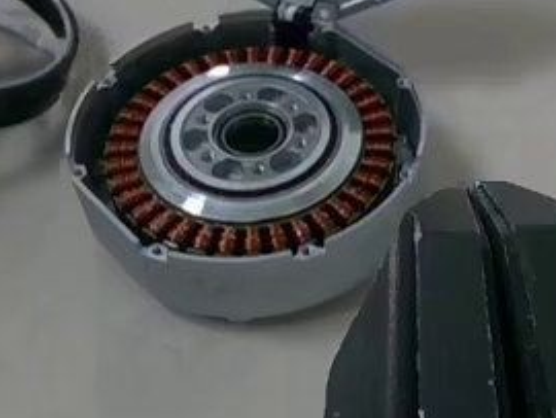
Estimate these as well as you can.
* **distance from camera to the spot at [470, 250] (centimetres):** 7.9
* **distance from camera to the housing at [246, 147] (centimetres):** 21.3
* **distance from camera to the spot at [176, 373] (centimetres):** 19.6
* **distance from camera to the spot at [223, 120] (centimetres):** 21.9
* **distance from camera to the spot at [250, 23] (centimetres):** 24.0
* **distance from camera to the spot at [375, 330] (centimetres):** 7.4
